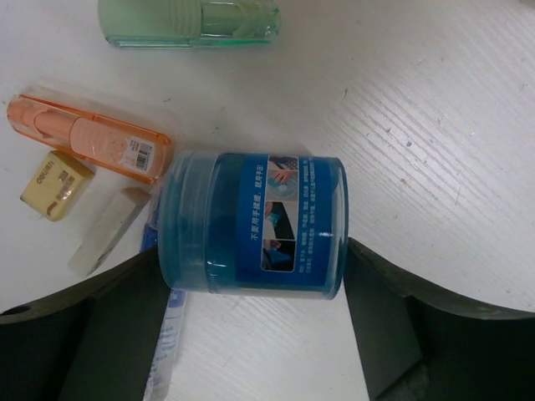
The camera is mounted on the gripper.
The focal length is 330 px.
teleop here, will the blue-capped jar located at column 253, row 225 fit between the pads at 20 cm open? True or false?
True.
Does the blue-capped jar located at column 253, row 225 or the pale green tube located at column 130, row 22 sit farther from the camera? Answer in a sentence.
Between the pale green tube located at column 130, row 22 and the blue-capped jar located at column 253, row 225, the one that lies farther from the camera is the pale green tube.
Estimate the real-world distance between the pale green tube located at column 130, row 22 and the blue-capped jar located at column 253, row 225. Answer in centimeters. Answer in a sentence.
In the real scene, the pale green tube located at column 130, row 22 and the blue-capped jar located at column 253, row 225 are separated by 11 cm, point to point.
